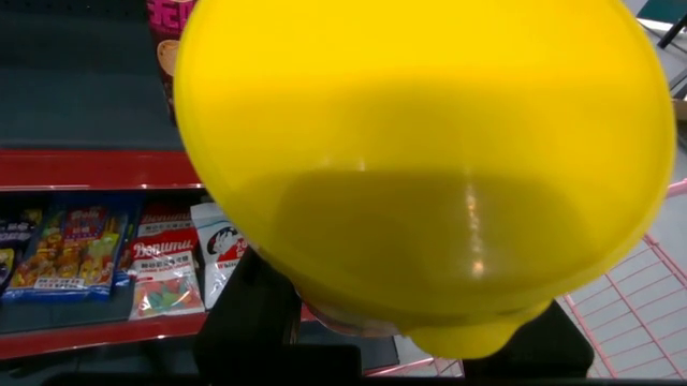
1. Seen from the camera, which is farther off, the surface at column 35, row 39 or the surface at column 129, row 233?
the surface at column 129, row 233
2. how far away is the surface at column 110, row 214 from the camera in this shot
approx. 735 mm
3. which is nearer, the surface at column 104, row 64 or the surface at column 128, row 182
the surface at column 128, row 182
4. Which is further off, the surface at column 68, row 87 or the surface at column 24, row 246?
the surface at column 24, row 246
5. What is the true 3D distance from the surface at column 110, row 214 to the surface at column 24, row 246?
approx. 149 mm
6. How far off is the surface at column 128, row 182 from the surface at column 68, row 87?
approx. 157 mm
